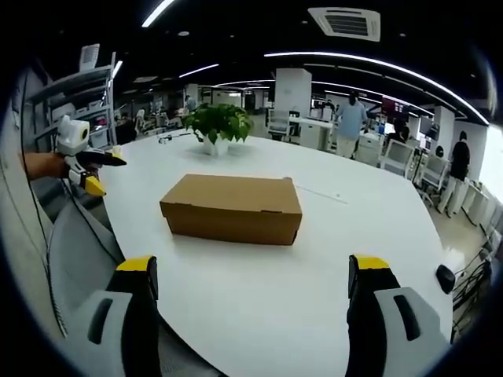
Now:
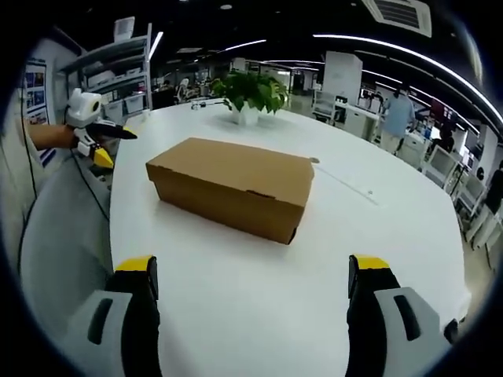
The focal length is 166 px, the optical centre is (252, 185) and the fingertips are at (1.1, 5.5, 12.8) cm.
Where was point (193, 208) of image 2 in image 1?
[208, 234]
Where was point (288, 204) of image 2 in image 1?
[290, 214]
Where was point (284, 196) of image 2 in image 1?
[286, 209]
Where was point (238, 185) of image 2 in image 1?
[250, 208]
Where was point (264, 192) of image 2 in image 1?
[272, 209]
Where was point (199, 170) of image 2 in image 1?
[209, 201]
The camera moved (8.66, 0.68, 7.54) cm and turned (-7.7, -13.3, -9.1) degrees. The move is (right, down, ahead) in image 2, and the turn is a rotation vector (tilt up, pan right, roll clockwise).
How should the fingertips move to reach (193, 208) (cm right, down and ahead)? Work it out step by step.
In image 1: (208, 234)
Lens distortion: small
With the camera's turn undone = (208, 234) rotated by (7.7, 13.3, 9.1) degrees = (243, 205)
Shift in x = 243 − 193 = 50 px
Pixels from centre = 243 − 252 = -9 px
Depth = (focal length × move right − pixels from centre × move ahead) ÷ shift = (166 × 8.66 − (-9) × 7.54) ÷ 50 = (1437.56 − (-67.86)) ÷ 50 = 1505.42 ÷ 50 = 30.1 cm
Right of the camera ≈ -11.2 cm
Down from the camera ≈ 4.4 cm
Offset = (right, down, depth) − fingertips = (-11.2, 4.4, 30.1) − (1.1, 5.5, 12.8) = (-12.3, -1.1, 17.3) cm
Between the fingers? no
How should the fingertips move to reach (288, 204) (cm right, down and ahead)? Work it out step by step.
In image 1: (290, 214)
Lens distortion: small
With the camera's turn undone = (290, 214) rotated by (7.7, 13.3, 9.1) degrees = (329, 202)
Shift in x = 329 − 288 = 41 px
Pixels from centre = 329 − 252 = 77 px
Depth = (focal length × move right − pixels from centre × move ahead) ÷ shift = (166 × 8.66 − 77 × 7.54) ÷ 41 = (1437.56 − 580.58) ÷ 41 = 856.98 ÷ 41 = 20.9 cm
Right of the camera = (x − centre x) × depth ÷ focal length = (288 − 252) × 20.9 ÷ 166 = 4.5 cm
Down from the camera = (y − centre y) × depth ÷ focal length = (204 − 185) × 20.9 ÷ 166 = 2.4 cm
Offset = (right, down, depth) − fingertips = (4.5, 2.4, 20.9) − (1.1, 5.5, 12.8) = (3.4, -3.1, 8.1) cm
Between the fingers? no
